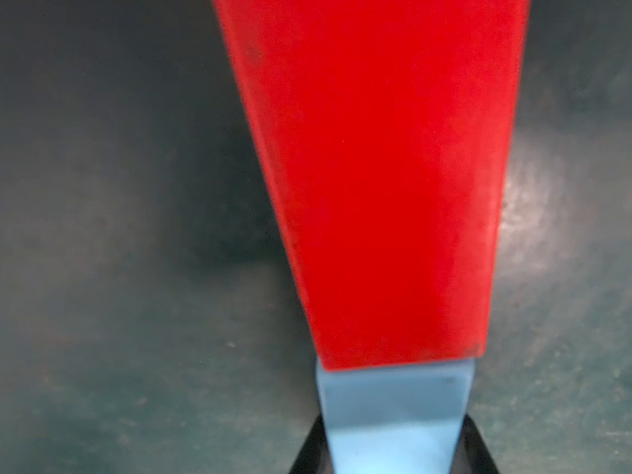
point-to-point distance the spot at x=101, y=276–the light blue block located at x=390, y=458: 2.7 inches
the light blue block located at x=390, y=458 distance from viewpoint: 3.2 inches
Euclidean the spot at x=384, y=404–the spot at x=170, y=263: 1.8 inches
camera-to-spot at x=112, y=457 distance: 4.3 inches
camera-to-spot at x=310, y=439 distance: 3.3 inches
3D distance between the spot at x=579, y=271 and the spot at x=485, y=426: 2.1 inches
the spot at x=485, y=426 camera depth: 3.6 inches
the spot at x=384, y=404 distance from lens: 2.8 inches
